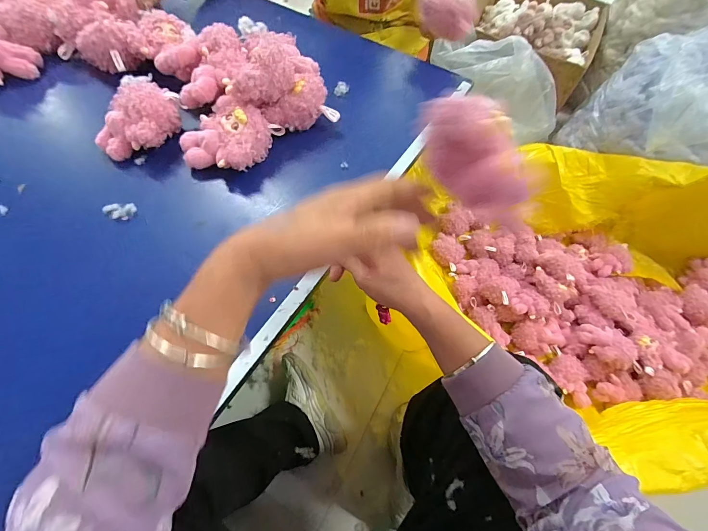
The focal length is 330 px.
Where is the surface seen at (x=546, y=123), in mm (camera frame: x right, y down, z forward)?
(670, -495, 1146)

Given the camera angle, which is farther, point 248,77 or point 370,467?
point 370,467

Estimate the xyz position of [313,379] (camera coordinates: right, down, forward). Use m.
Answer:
(-0.097, 0.277, 0.798)

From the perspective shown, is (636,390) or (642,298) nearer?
(636,390)

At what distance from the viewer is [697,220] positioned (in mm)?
954

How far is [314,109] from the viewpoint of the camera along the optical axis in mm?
515

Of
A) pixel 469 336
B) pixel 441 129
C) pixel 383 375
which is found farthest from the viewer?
pixel 383 375

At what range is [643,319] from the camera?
895 millimetres

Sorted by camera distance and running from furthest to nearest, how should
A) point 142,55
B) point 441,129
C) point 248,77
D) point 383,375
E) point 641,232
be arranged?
point 641,232 > point 383,375 > point 142,55 > point 248,77 > point 441,129

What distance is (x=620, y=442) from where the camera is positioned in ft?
2.086

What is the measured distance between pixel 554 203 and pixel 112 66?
1142 millimetres

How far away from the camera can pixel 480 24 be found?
1373mm

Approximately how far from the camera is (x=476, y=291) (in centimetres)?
94.8

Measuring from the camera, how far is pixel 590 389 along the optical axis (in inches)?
33.43

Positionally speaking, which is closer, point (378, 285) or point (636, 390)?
point (378, 285)

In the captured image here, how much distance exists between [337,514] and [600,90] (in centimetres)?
147.4

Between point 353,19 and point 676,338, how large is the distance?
1207 mm

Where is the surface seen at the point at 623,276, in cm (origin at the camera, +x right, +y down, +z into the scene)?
(81.1, 3.4, 99.1)

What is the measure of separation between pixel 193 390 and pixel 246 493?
0.473 meters

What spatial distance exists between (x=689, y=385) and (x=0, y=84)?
1600mm

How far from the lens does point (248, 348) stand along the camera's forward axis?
373 millimetres

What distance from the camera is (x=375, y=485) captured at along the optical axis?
76.8 cm

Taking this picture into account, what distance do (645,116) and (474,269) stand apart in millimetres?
640
